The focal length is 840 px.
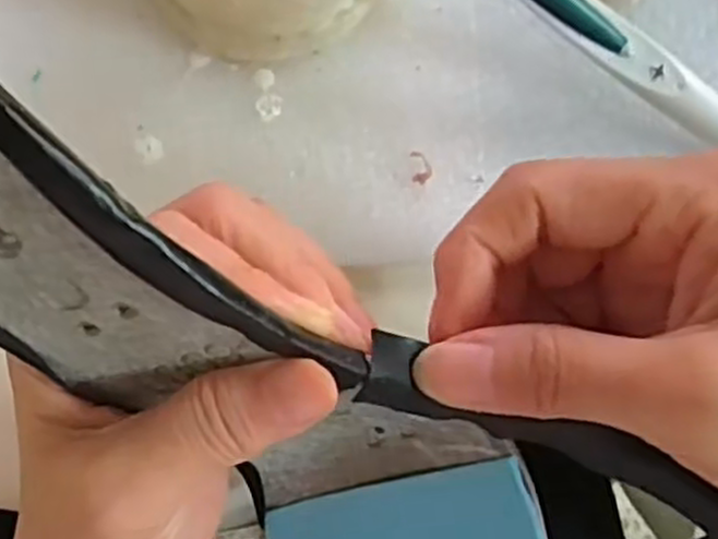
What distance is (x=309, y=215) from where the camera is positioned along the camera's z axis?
0.265 m

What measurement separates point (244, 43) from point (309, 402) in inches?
5.56

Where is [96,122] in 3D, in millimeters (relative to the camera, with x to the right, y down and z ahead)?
(-86, -47, 264)

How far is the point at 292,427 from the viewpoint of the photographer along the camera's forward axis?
0.552 ft

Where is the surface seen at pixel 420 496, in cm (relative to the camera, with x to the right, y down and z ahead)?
(1.5, 6.3, 23.1)

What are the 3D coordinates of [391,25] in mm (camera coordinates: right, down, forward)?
(8, -78, 281)

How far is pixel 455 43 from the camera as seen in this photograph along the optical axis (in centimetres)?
28.2

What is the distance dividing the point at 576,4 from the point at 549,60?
0.100ft

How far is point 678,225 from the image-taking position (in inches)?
7.08

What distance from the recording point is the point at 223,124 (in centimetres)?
27.0

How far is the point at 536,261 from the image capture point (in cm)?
20.6

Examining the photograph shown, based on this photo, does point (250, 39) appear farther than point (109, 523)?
Yes

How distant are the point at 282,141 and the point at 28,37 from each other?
90mm

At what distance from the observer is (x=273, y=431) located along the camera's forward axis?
168 mm

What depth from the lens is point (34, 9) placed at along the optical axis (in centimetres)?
26.8

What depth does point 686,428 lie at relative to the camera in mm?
167

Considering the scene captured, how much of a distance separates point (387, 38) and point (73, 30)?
0.103 m

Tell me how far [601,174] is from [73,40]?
176 mm

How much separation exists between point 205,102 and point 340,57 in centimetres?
4.6

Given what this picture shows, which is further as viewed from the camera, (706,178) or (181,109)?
(181,109)

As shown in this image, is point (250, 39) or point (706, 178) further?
point (250, 39)
